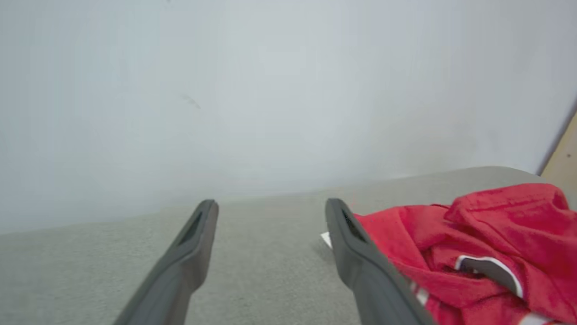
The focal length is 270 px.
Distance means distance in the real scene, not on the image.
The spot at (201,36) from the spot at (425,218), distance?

43.9 cm

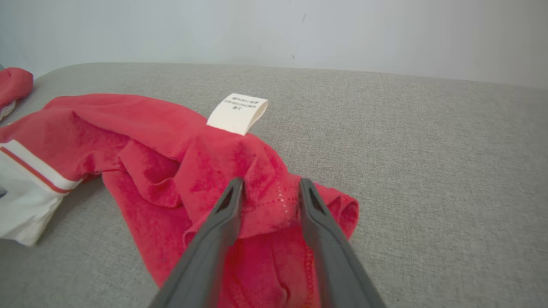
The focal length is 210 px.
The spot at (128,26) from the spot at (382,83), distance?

73.1 cm

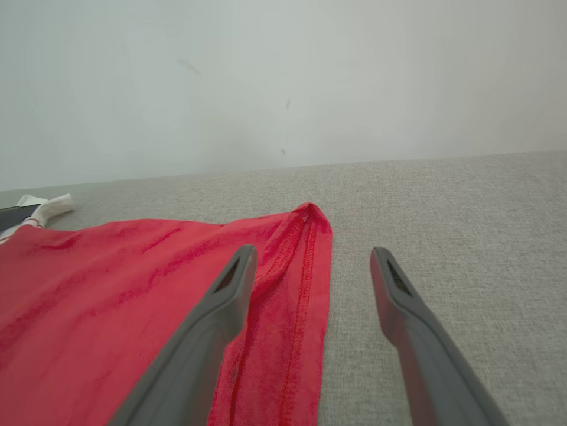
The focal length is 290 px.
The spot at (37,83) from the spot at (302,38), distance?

52.7 cm

